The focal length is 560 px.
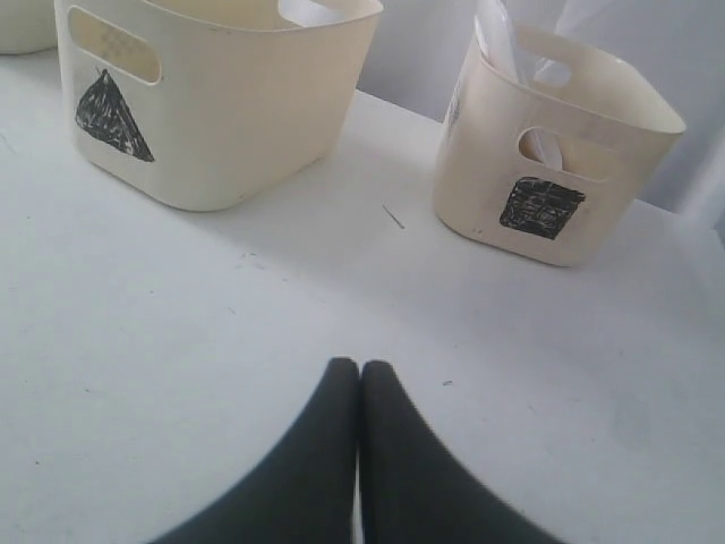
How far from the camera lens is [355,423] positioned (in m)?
0.090

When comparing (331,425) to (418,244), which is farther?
(418,244)

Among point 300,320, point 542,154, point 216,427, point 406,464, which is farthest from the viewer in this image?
point 542,154

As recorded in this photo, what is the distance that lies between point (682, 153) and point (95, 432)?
0.724 m

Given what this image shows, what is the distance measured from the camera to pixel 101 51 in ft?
1.287

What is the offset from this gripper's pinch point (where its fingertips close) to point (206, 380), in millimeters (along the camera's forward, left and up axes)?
(198, 89, -42)

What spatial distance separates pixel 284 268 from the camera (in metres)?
0.417

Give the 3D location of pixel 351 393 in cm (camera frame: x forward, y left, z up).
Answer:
(9.7, 0.2, -2.6)

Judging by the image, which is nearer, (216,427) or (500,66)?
(216,427)

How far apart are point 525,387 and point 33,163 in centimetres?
40.8

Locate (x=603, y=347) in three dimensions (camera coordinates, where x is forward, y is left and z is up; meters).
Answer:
(0.436, -0.188, -0.078)

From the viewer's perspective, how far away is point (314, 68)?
1.404 ft

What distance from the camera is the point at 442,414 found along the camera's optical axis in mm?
339

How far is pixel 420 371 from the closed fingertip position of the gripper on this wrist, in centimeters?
25.2

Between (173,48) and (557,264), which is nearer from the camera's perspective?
(173,48)

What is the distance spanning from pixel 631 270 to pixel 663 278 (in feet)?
0.109

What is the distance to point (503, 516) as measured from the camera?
0.206 feet

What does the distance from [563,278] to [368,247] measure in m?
0.181

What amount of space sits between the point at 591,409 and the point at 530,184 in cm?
18.0

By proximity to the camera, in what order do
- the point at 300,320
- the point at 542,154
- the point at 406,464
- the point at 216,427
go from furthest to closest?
the point at 542,154 > the point at 300,320 > the point at 216,427 > the point at 406,464

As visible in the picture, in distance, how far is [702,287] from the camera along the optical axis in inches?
21.78

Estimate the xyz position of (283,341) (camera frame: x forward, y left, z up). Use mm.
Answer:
(356, 49, -61)

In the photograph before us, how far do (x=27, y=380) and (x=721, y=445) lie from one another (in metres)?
0.428

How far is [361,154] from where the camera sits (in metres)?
0.610

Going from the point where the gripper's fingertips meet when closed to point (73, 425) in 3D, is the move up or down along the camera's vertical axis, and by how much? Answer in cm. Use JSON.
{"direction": "down", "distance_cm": 5.5}

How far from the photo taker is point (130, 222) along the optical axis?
0.417 m

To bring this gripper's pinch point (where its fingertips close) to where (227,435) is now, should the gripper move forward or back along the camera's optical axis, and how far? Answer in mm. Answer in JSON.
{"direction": "forward", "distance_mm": 173}
